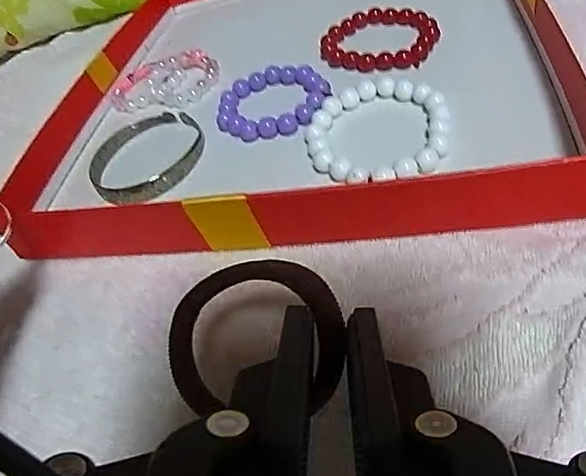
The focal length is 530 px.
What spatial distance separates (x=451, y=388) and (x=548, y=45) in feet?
0.551

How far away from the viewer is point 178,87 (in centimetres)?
30.3

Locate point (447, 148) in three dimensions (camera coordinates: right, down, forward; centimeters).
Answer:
(6.1, -3.5, 20.0)

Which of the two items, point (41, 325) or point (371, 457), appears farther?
point (41, 325)

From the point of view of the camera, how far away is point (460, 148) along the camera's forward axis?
8.00 inches

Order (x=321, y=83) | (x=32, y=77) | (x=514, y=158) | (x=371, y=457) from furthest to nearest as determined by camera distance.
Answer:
(x=32, y=77) > (x=321, y=83) > (x=514, y=158) > (x=371, y=457)

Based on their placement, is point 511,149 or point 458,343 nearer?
point 458,343

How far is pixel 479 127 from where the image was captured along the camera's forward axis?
209 millimetres

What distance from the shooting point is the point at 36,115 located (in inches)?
14.17

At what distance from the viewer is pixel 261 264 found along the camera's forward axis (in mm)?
142

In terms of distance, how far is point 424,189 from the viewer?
6.51 inches

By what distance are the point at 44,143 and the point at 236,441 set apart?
0.240 metres

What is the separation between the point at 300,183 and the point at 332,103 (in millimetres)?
45

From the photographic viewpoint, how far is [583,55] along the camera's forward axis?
233 mm

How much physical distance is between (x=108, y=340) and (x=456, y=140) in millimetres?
161

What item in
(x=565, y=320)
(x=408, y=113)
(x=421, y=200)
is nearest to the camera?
(x=565, y=320)

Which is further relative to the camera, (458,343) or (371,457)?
(458,343)

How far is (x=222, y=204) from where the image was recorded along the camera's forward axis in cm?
18.3

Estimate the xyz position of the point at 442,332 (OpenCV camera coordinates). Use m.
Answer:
(0.046, 0.030, 0.158)

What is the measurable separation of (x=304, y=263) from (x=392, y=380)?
0.097m

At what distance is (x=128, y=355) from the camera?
7.36 inches

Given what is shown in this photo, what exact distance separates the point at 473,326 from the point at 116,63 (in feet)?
0.942

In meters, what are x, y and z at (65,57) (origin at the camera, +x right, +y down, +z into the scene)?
(-0.212, -0.161, 0.433)
